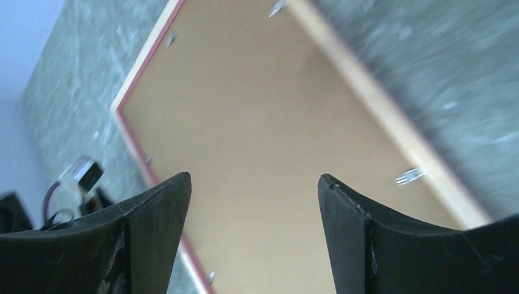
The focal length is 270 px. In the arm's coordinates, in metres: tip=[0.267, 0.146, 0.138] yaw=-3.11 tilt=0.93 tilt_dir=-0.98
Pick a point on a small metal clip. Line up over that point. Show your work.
Small metal clip: pixel (413, 174)
Where the gripper would land: (338, 151)
Offset right in the image ~ 0.064 m
Offset up in the image ~ -0.014 m
Image right, in the arm's axes = (cos(yaw), sin(yaw)) = (cos(-3.11), sin(-3.11)) = (-1.000, -0.032)
Image up, in the arm's axes = (-sin(yaw), cos(yaw)) = (0.032, -1.000)
Move = offset right * image right + offset up * image up = 0.064 * (-1.000, -0.032) + (-0.014) * (0.032, -1.000) = (-0.064, 0.012) m
New position = tip + move = (0.267, 0.146) + (-0.064, 0.012) = (0.203, 0.158) m
Length of the move = sqrt((-0.064)**2 + 0.012**2) = 0.065 m
Lined up before the move (within 0.02 m)? 0.065 >= 0.02, so no
